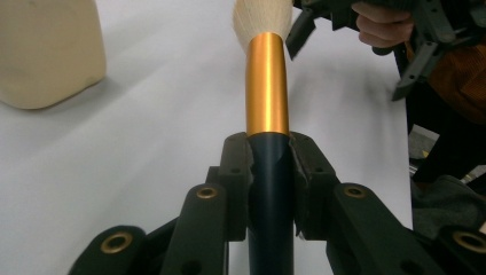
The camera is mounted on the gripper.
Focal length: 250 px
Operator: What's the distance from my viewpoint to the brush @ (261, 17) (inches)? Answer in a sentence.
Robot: The depth of the brush @ (261, 17) is 3.7in.
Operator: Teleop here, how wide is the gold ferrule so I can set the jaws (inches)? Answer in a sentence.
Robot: The width of the gold ferrule is 0.6in.
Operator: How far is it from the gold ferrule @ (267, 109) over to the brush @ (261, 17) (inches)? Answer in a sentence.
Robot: The distance of the gold ferrule @ (267, 109) from the brush @ (261, 17) is about 1.5in.
